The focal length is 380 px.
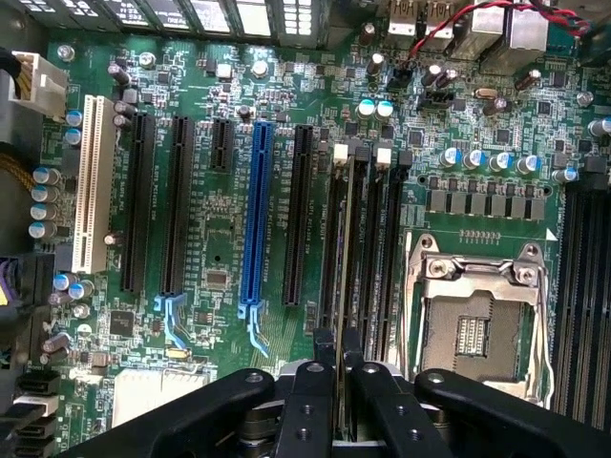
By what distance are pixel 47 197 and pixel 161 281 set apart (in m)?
0.07

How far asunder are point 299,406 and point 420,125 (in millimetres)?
156

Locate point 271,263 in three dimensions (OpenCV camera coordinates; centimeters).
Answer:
(-1.7, 1.6, 19.4)

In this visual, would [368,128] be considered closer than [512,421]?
No

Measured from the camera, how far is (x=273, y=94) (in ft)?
0.63

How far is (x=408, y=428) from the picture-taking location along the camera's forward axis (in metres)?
0.08

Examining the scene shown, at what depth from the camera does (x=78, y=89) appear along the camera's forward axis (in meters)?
0.19

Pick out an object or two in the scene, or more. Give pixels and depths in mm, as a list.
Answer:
- cpu socket (473, 329): 193 mm
- ram (343, 277): 186 mm

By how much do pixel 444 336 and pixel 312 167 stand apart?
11.0 cm

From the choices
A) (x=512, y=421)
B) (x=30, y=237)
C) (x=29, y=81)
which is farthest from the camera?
(x=30, y=237)

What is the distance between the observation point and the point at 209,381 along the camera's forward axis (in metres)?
0.19

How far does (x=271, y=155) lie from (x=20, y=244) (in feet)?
0.44

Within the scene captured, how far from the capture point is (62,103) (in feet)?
0.62

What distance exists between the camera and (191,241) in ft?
0.64

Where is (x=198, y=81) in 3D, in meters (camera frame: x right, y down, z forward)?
(-0.055, -0.078, 0.193)

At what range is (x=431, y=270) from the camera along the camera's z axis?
0.616 ft

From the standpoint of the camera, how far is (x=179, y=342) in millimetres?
178
